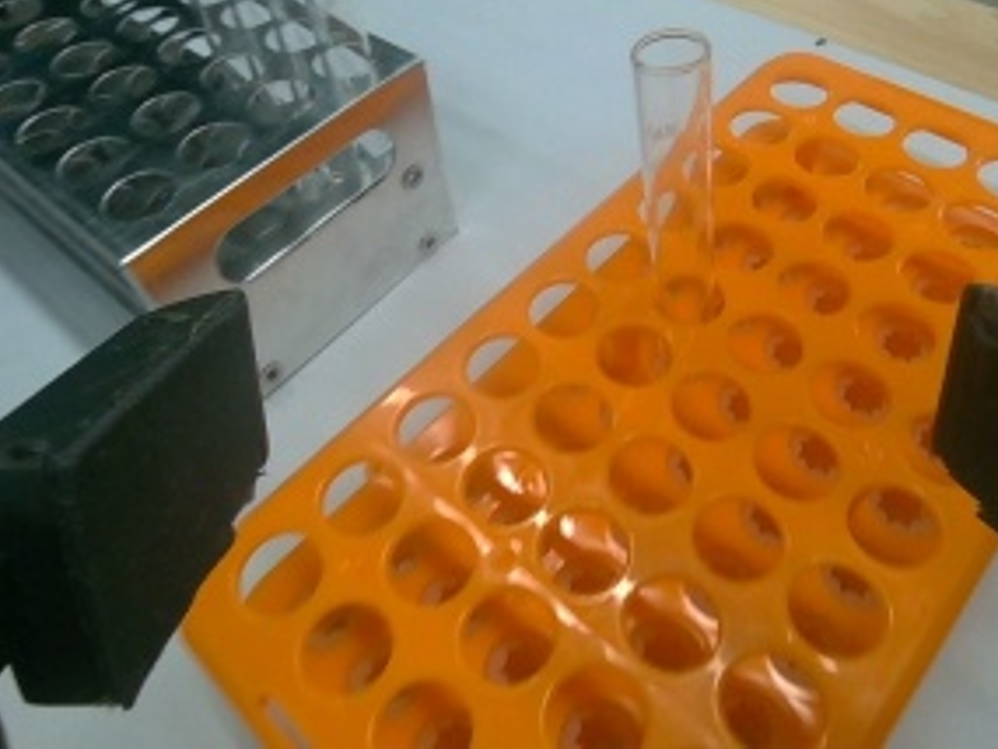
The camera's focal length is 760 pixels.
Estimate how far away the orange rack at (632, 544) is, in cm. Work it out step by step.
True size ≈ 12.5 cm
Opposite edges: (532, 267), (910, 690)
Size in pixels = sqrt((910 - 532)^2 + (690 - 267)^2) = 567 px
Distance from the camera = focal length * true size / size in pixels = 760 * 12.5 / 567 = 16.8 cm
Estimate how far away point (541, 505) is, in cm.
16.3
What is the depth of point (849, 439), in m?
0.166
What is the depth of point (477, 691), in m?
0.141
